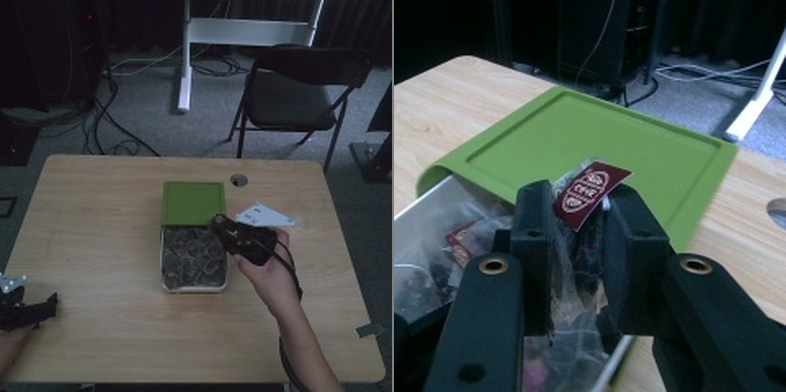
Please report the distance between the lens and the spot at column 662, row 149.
0.229 meters from the camera.
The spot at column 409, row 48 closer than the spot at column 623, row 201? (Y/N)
N
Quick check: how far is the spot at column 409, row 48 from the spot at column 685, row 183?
About 1.122 meters, straight-line.
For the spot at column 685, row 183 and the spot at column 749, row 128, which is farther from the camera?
I think the spot at column 749, row 128.
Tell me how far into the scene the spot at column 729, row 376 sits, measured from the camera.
Approximately 0.050 meters.
